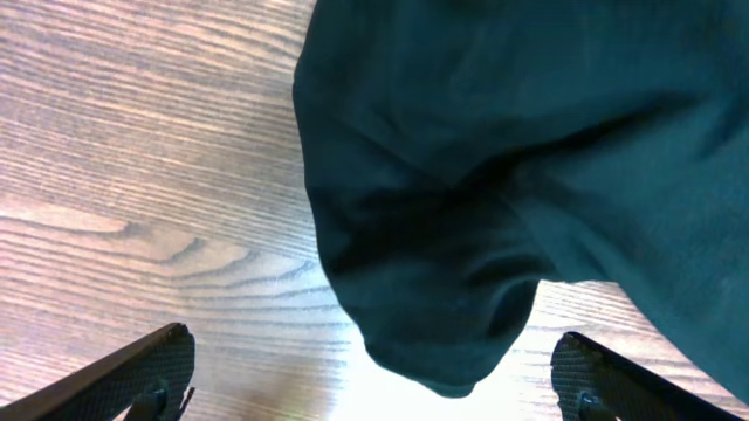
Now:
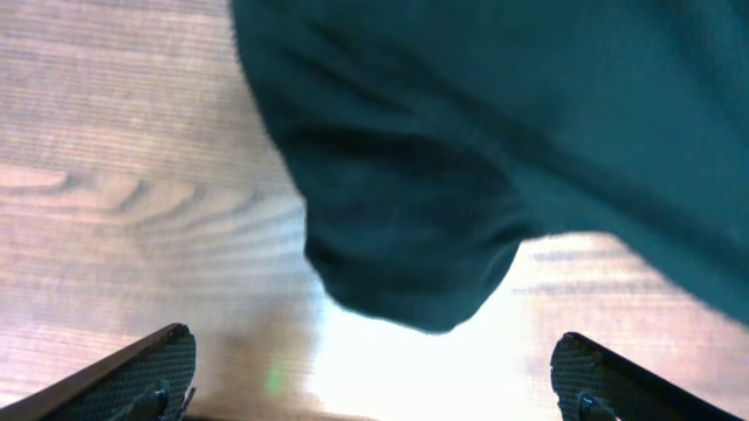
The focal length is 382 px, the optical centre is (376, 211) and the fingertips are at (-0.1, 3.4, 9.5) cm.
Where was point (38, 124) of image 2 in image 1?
[109, 177]
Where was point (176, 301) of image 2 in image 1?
[208, 351]
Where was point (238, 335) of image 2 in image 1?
[263, 391]
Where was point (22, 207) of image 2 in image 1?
[78, 248]
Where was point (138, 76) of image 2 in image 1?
[213, 146]
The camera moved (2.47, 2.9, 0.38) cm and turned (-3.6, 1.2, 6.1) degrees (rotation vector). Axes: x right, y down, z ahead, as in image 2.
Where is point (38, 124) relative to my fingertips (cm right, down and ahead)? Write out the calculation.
Same point in image 1: (109, 177)
Lens distortion: small
Corrected for the turn = (109, 177) rotated by (3.6, -1.2, -6.1) degrees = (92, 182)
Disparity in y = 182 − 124 = 58 px
Pixels from centre = 182 − 211 = -29 px
Depth = (focal length × move down − pixels from centre × move ahead) ÷ disparity = (382 × 2.9 − (-29) × 0.38) ÷ 58 = (1107.8 − (-11.02)) ÷ 58 = 1118.82 ÷ 58 = 19.3 cm
Right of the camera ≈ -17.4 cm
Down from the camera ≈ -4.5 cm
Offset = (right, down, depth) − fingertips = (-17.4, -4.5, 19.3) − (-0.1, 3.4, 9.5) = (-17.3, -7.9, 9.8) cm
Is that point where the fingertips would close? no
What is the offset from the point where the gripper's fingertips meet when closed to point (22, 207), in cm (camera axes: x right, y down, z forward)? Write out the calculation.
Same point in image 1: (78, 248)
Lens distortion: small
Corrected for the turn = (78, 248) rotated by (3.6, -1.2, -6.1) degrees = (71, 256)
Disparity in x = 71 − 22 = 49 px
Pixels from centre = 71 − 376 = -305 px
Depth = (focal length × move right − pixels from centre × move ahead) ÷ disparity = (382 × 2.47 − (-305) × 0.38) ÷ 49 = (943.54 − (-115.9)) ÷ 49 = 1059.44 ÷ 49 = 21.6 cm
Right of the camera ≈ -20.3 cm
Down from the camera ≈ -0.2 cm
Offset = (right, down, depth) − fingertips = (-20.3, -0.2, 21.6) − (-0.1, 3.4, 9.5) = (-20.2, -3.6, 12.1) cm
Is that point where the fingertips would close? no
